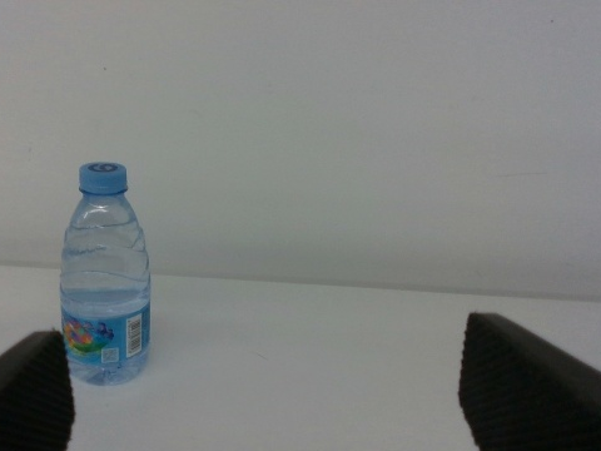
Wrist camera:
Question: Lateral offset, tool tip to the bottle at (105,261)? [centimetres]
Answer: 10.9 centimeters left

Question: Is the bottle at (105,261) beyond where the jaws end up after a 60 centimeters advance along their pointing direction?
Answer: no

